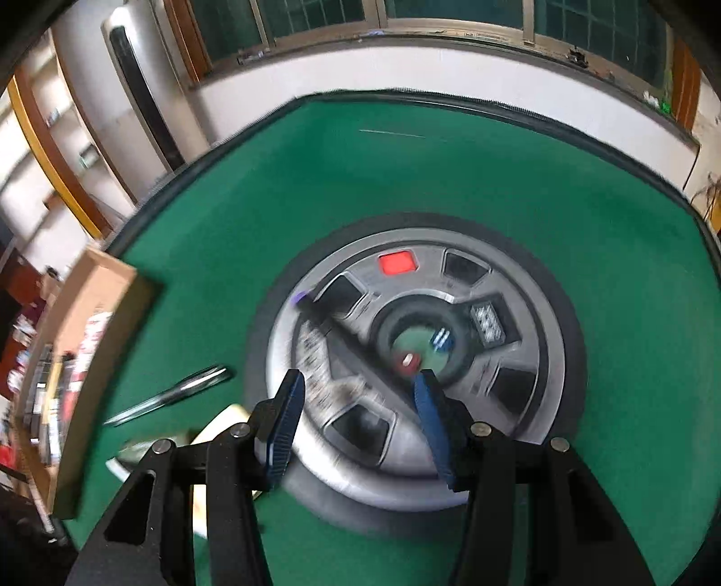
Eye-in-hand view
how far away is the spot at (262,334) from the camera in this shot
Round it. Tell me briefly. Around 18 centimetres.
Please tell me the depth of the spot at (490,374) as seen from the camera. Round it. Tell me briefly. The spot at (490,374) sits about 15 centimetres away.
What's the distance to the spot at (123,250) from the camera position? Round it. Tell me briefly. Around 28 centimetres.
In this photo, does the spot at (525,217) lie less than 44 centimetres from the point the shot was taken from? yes
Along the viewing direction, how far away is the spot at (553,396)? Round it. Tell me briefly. The spot at (553,396) sits about 13 centimetres away.
